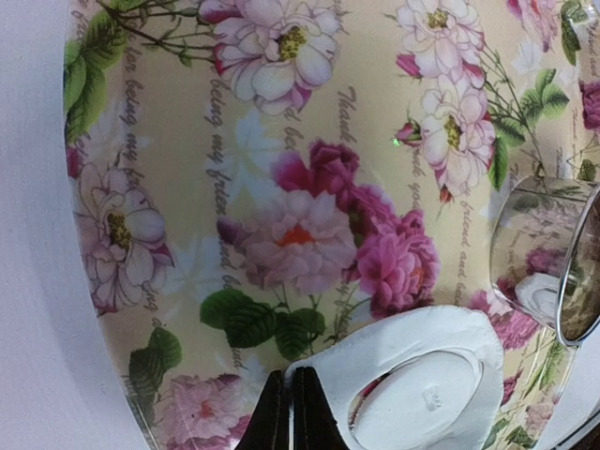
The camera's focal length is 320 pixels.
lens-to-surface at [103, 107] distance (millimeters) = 66
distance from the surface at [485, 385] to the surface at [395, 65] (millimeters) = 135
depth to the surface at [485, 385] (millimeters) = 112
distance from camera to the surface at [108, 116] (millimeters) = 68
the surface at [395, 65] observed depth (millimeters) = 82
